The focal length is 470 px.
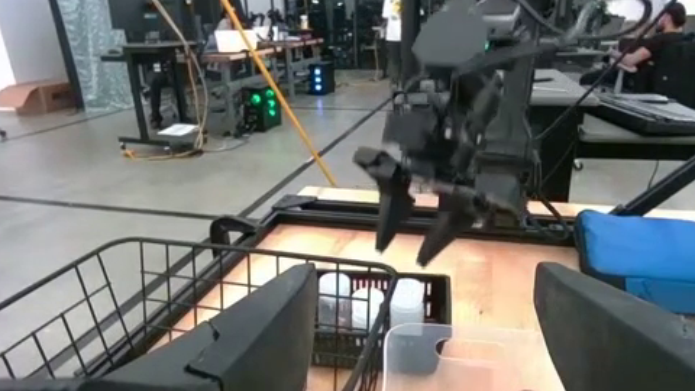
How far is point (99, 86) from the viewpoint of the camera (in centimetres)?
536.3

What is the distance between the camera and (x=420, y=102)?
0.399 m

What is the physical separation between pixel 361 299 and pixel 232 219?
33.9 cm

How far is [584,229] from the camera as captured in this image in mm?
587

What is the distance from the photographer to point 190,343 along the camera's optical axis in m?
0.068

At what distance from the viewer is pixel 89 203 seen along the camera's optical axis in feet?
10.439

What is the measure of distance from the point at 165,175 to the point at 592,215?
350.3cm

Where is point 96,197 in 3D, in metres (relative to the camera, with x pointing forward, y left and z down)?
(3.299, 1.692, 0.014)

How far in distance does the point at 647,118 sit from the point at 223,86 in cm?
420.2

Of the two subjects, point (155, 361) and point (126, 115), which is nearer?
point (155, 361)

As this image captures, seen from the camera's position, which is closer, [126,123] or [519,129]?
[519,129]

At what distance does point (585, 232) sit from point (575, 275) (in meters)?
0.556

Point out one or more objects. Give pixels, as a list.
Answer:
- seated person (671, 54)

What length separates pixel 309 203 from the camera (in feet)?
2.716

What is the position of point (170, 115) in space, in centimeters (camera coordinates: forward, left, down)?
(488.0, 178.0, -81.3)

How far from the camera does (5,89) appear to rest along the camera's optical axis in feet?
16.986

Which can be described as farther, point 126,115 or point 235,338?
point 126,115

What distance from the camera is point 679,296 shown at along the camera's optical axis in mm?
482
